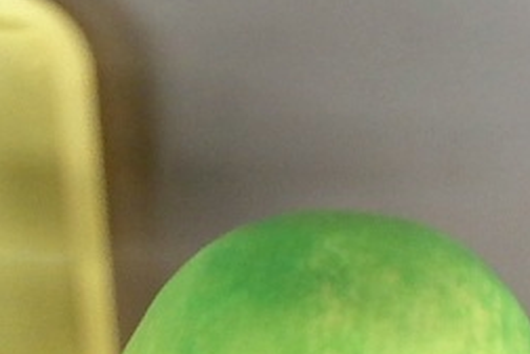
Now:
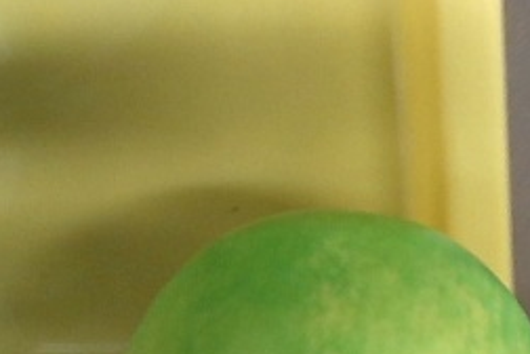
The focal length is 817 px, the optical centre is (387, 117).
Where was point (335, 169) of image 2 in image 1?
[47, 206]
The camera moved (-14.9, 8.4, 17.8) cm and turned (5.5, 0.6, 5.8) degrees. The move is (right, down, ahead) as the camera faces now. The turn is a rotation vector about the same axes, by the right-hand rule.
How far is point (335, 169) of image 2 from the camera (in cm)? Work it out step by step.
In image 1: (47, 206)
Lens distortion: small
With the camera's turn undone = (47, 206) rotated by (-5.5, -0.6, -5.8) degrees = (46, 322)
Parallax in x = 46 − 335 = -289 px
Pixels from centre = 46 − 387 = -341 px
Depth = (focal length × move right − pixels from centre × move ahead) ÷ parallax = (817 × (-14.9) − (-341) × 17.8) ÷ (-289) = (-12173.3 − (-6069.8)) ÷ (-289) = -6103.5 ÷ (-289) = 21.1 cm
